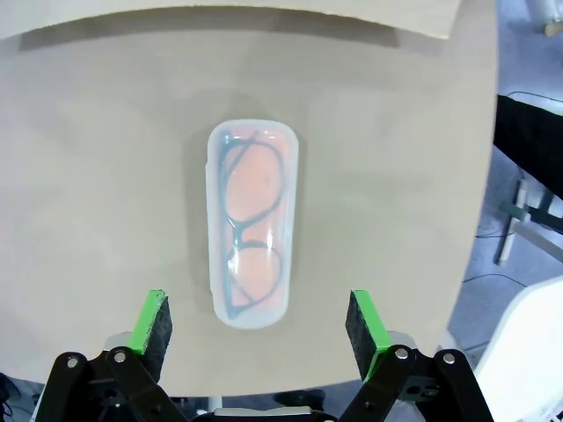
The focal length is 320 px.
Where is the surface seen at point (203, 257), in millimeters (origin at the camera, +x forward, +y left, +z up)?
(250, 63, -33)

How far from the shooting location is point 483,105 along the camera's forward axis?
0.24 meters

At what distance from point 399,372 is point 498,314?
2275 millimetres

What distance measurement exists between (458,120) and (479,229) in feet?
4.89

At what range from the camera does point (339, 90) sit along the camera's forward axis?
0.22 meters

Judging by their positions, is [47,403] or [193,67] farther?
[193,67]

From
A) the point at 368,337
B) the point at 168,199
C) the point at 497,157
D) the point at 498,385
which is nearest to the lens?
the point at 368,337

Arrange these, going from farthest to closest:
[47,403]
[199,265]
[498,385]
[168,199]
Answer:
[498,385], [199,265], [168,199], [47,403]

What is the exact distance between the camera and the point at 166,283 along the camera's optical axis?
254 mm

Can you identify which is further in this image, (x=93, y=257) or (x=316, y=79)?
(x=93, y=257)

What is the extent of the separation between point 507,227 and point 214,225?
5.928ft

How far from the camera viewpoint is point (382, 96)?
8.90 inches

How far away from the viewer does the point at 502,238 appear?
1499 mm

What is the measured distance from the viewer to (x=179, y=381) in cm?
29.9

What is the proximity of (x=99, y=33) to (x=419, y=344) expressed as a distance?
0.44m

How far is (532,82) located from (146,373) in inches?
74.04

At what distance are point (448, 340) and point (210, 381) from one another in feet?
2.07

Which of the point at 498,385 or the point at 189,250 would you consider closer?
the point at 189,250

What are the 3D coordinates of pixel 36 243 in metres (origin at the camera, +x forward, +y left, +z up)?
(0.220, 0.216, -0.023)

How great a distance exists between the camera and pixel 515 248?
5.091 ft

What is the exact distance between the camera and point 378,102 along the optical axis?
227 mm

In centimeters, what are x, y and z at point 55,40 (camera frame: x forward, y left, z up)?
(16.7, 16.9, 13.1)

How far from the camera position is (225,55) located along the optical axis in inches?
7.81
